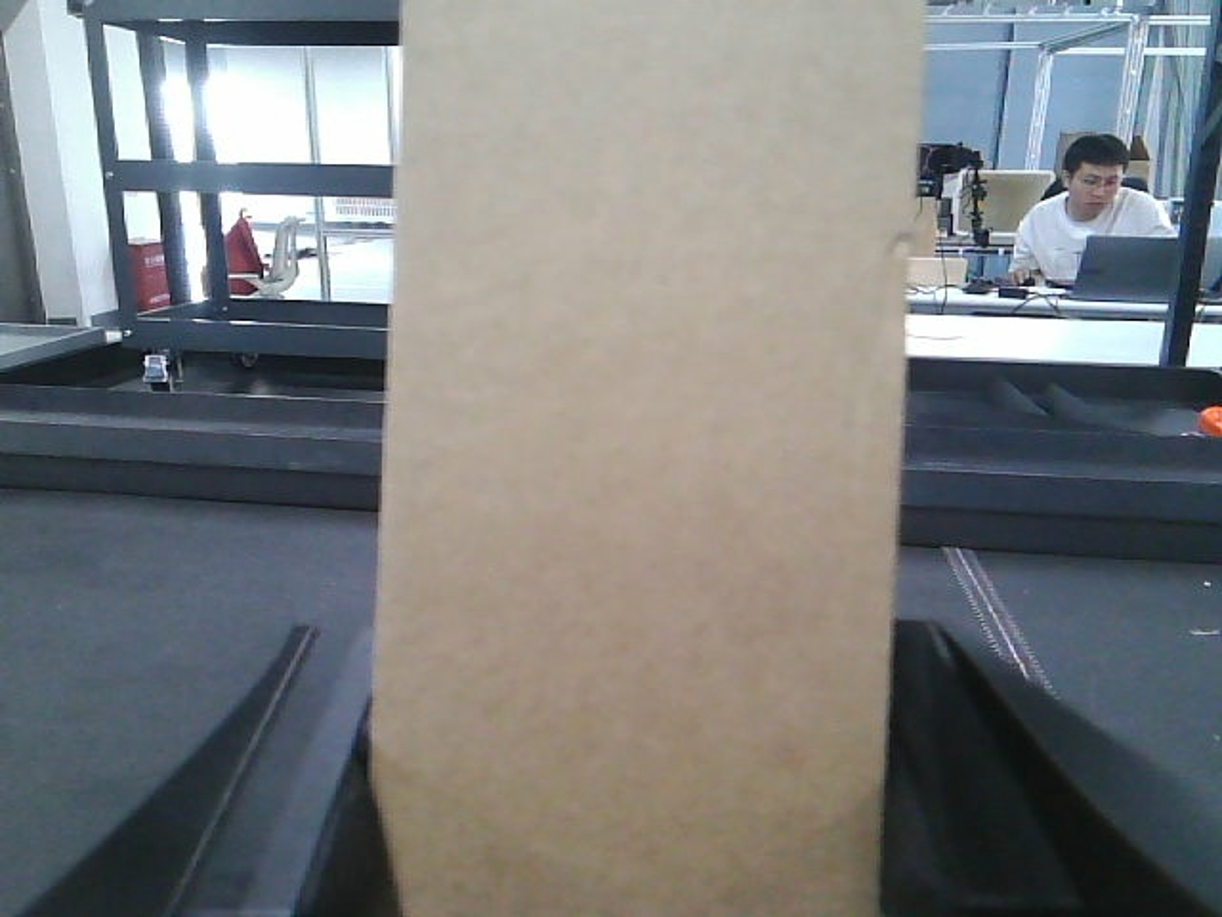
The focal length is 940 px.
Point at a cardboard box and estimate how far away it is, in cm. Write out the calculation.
Location: (640, 480)
Opposite edges: (384, 445), (901, 469)
Apparent size = sqrt((901 - 384)^2 + (469 - 445)^2) = 518 px
Physical size: about 5.0 cm
Depth = focal length * physical size / apparent size = 940 * 5.0 / 518 = 9.1 cm
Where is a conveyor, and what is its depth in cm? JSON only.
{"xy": [155, 575], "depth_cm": 85.2}
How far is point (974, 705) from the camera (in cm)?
9.0
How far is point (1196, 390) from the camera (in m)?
1.681
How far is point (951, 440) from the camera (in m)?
1.043
